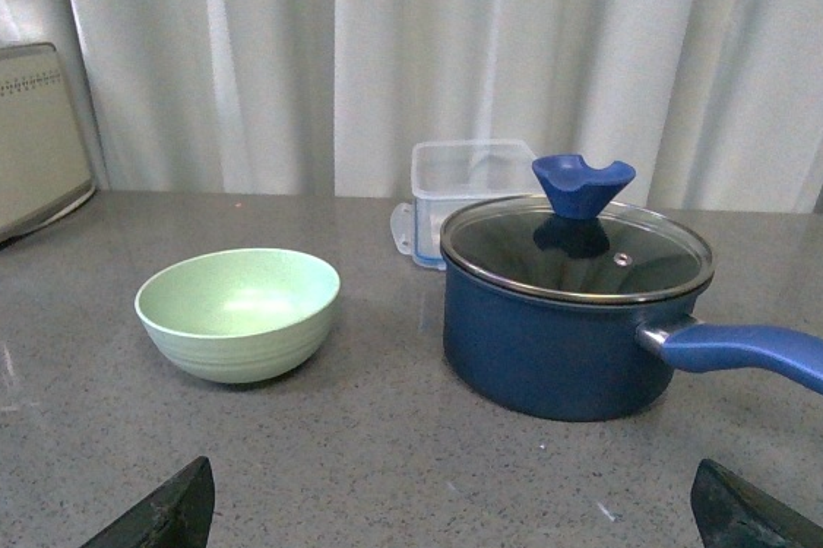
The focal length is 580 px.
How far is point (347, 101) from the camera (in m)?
0.696
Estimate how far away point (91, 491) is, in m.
0.310
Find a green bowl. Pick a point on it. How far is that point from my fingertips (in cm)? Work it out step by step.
Where the fingertips would meet: pixel (439, 473), depth ≈ 10.0 cm
Green bowl: pixel (239, 314), depth ≈ 44.8 cm
Ahead = object depth − fingertip depth = 44.8 − 10.0 = 34.8 cm
Right of the fingertips ≈ -12.7 cm
Down from the fingertips ≈ -4.4 cm
Total distance = √(ahead² + right² + down²) = √(34.8² + (-12.7)² + (-4.4)²) = 37.3 cm
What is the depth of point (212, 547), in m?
0.278
